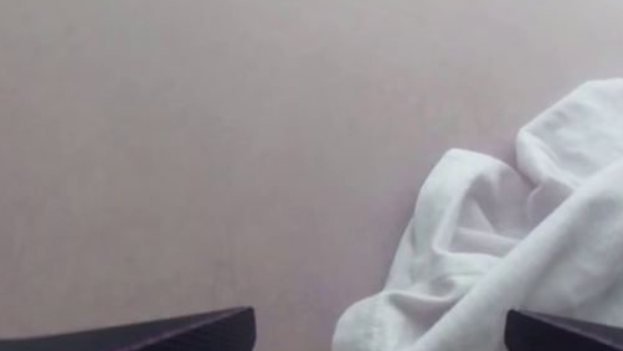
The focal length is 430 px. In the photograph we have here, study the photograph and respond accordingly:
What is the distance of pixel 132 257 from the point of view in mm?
187

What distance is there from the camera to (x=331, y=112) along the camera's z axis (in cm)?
22.3

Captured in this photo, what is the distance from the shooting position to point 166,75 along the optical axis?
0.225 metres

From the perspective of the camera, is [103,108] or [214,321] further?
[103,108]

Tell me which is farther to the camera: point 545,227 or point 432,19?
point 432,19

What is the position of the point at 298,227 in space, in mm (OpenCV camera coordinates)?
(-6, 24, 198)

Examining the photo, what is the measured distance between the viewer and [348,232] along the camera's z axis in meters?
0.198

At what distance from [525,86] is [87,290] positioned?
10.75 inches

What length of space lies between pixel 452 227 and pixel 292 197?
0.079 metres

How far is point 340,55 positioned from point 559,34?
17.2 centimetres

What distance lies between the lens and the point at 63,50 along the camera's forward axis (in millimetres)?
229

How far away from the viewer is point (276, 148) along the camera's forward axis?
0.697ft

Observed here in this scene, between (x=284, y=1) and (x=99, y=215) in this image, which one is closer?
(x=99, y=215)

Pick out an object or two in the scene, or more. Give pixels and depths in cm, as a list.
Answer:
- shirt [607, 227]: 13.5 cm

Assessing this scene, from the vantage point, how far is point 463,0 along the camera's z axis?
267mm

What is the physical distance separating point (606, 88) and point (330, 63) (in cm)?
17.3

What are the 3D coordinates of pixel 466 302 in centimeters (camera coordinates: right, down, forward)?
(4.8, 4.0, 12.5)

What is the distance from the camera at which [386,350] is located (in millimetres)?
123
